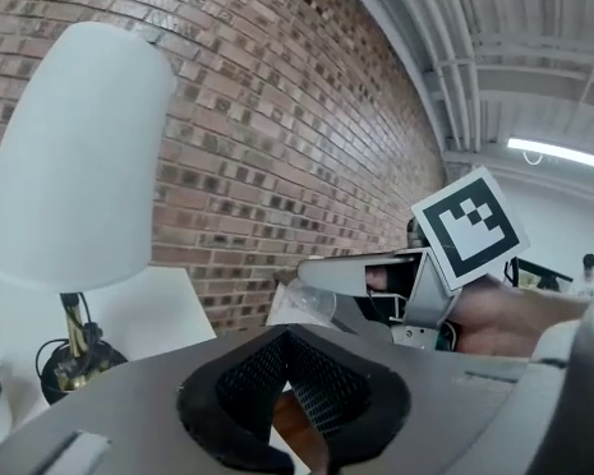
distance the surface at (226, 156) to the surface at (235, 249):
13.0 inches
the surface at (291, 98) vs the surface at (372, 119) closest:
The surface at (291, 98)
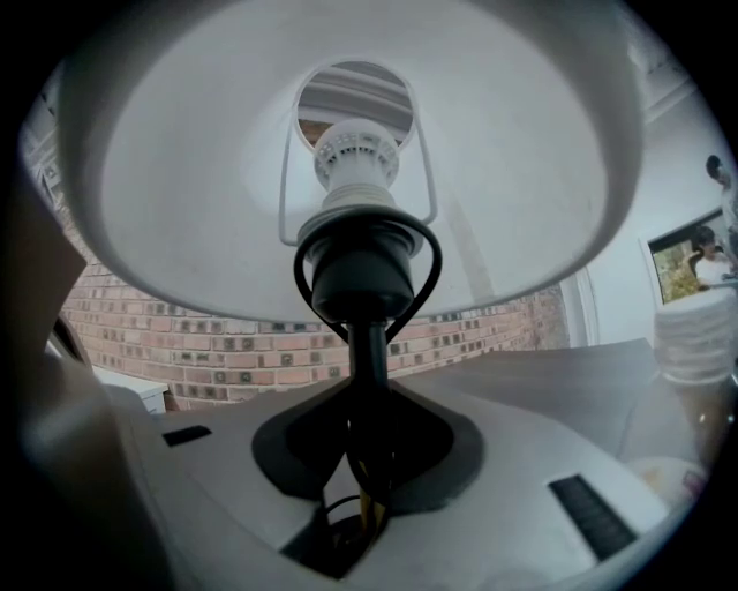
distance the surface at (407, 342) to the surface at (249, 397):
25.8 inches
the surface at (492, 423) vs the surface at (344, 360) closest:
The surface at (492, 423)
